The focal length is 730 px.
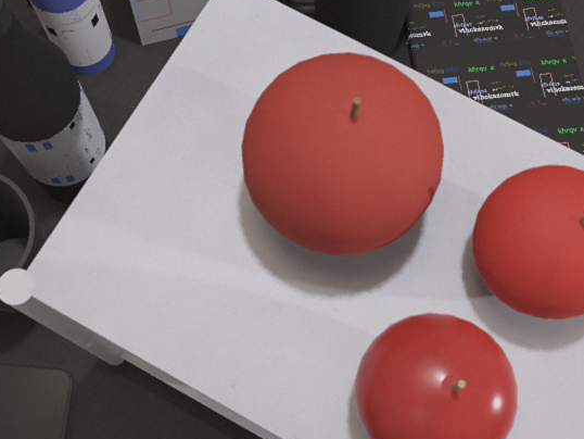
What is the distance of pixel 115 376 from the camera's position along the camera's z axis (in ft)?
1.686

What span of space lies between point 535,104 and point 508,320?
317 mm

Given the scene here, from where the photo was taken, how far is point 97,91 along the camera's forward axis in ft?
1.903

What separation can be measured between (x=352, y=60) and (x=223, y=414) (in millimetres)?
304

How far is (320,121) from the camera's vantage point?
0.838ft

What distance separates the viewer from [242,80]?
0.339 metres

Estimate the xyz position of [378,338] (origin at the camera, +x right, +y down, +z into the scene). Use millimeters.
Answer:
(32, 44, 271)

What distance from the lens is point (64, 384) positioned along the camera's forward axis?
0.503m

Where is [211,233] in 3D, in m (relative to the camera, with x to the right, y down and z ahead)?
(-0.035, 0.006, 0.316)

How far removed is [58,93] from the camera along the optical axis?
42.0 centimetres

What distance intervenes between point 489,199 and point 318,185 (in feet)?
0.254

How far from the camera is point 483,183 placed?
32.9 centimetres

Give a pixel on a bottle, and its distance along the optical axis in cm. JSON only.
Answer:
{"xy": [18, 79], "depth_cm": 39.6}

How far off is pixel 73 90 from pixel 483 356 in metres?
0.294

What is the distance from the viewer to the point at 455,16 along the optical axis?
601 mm
